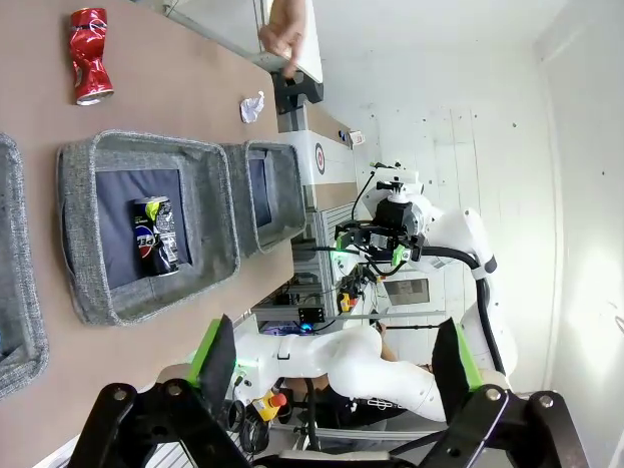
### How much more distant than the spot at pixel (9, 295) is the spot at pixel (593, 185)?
By about 1.90 m.

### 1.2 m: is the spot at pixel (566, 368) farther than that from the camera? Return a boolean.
True

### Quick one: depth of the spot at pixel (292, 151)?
The depth is 0.90 m.

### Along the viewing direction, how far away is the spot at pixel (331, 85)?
Approximately 3.31 m.

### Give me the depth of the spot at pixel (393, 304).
2.97 m.

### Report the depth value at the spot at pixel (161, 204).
Its depth is about 0.48 m.

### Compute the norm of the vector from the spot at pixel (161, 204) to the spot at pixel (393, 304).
They're about 2.72 m apart.

